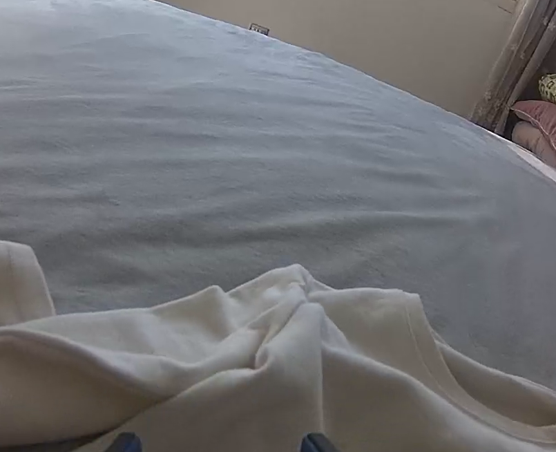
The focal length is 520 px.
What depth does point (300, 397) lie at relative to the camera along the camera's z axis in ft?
0.590

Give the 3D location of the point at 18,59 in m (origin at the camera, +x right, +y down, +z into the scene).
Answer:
(-0.302, -0.215, 0.547)

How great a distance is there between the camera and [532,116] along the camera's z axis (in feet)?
5.612

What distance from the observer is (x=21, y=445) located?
0.157m

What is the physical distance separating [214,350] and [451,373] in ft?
0.486

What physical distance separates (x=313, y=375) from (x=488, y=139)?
103.4 cm

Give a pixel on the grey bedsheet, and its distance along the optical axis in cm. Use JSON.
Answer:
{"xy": [101, 126], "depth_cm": 42.7}

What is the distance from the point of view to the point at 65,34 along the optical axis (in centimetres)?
70.2

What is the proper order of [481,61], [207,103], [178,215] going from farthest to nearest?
[481,61], [207,103], [178,215]

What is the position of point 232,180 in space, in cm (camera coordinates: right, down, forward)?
(-3.6, -3.7, 41.4)

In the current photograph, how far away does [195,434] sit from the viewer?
16.3 centimetres

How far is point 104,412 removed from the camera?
0.165m

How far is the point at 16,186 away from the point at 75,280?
10.1 cm

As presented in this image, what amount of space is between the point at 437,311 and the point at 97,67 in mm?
473

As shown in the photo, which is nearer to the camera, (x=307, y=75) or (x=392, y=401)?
(x=392, y=401)

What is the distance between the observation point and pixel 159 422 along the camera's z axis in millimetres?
161

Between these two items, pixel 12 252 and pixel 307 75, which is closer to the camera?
pixel 12 252

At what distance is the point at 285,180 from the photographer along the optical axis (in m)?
0.452
